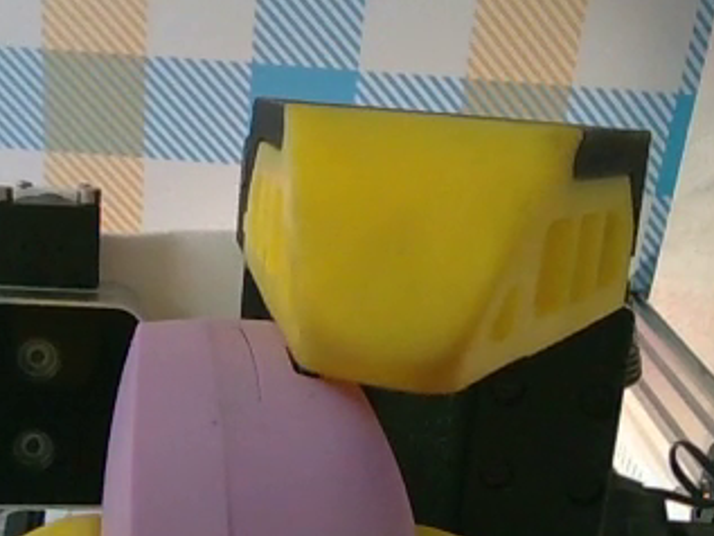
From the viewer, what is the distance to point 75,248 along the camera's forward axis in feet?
0.555

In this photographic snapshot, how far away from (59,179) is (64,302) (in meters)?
0.622

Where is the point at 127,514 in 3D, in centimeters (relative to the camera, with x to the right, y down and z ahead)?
(-1.9, 2.0, 7.2)

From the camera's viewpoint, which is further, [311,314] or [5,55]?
[5,55]

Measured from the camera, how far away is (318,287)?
0.088m

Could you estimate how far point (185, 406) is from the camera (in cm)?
8.1

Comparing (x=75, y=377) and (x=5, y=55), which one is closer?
(x=75, y=377)

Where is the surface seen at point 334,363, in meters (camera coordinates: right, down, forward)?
(-0.002, 0.009, 0.087)

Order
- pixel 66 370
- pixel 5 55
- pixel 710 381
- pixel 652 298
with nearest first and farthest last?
1. pixel 66 370
2. pixel 710 381
3. pixel 5 55
4. pixel 652 298

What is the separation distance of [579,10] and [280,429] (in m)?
0.702

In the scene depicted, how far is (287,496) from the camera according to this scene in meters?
0.075

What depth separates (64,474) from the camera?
0.544ft

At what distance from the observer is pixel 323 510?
75mm

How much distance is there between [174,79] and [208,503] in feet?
2.238

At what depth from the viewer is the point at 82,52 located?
704mm

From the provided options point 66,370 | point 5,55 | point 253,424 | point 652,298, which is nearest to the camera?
point 253,424

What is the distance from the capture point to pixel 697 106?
69.5cm

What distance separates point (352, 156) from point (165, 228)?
69.4 centimetres

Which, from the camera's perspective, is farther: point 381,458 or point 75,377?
point 75,377

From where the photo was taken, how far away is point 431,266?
87 mm

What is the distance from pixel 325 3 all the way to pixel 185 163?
0.176m

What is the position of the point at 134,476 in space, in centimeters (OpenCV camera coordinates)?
(-1.9, 1.8, 7.4)
